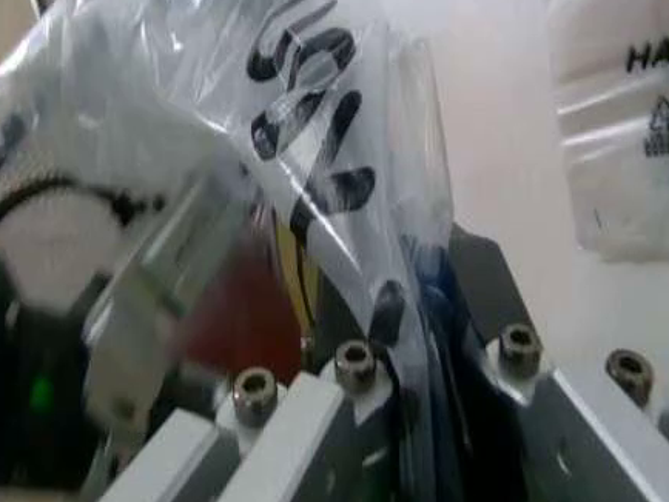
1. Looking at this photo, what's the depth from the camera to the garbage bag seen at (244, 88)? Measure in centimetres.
13.4 cm.
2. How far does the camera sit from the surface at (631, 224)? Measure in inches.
15.8 in.
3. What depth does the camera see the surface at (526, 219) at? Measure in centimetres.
46.1 cm.
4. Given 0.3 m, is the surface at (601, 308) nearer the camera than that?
Nope.
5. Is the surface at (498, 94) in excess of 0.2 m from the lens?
Yep.
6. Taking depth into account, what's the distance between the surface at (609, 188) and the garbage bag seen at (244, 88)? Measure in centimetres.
36.8 cm.
